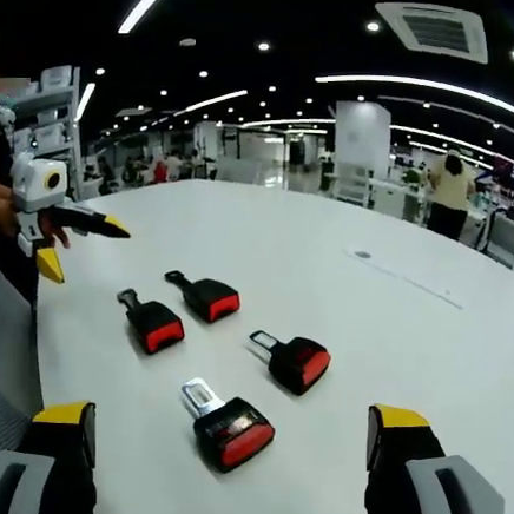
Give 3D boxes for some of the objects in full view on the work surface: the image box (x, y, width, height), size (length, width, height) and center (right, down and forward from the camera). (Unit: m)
- black red seatbelt buckle: [182, 378, 93, 95]; [0.093, 0.049, 0.032]; [-0.033, 0.128, 0.163] m
- black red seatbelt buckle: [250, 330, 81, 65]; [0.075, 0.046, 0.030]; [0.033, 0.101, 0.233] m

